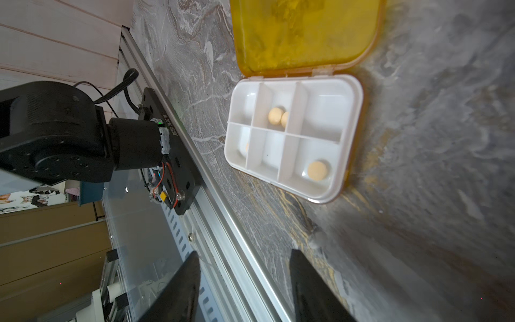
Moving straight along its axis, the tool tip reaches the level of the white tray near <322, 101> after 1.6 inches.
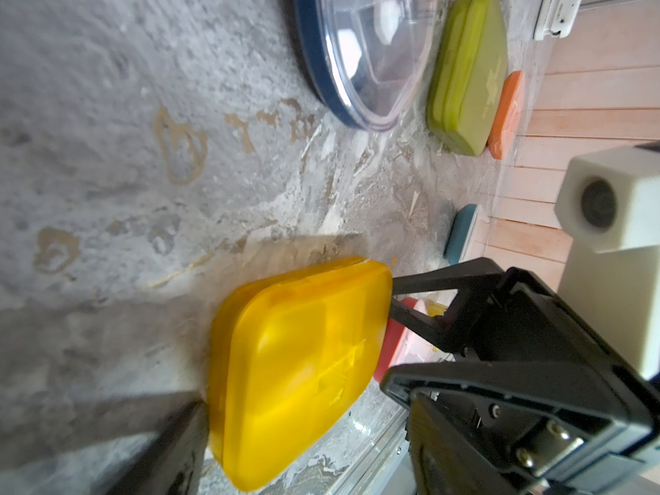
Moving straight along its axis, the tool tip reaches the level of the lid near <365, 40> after 2.1 inches.
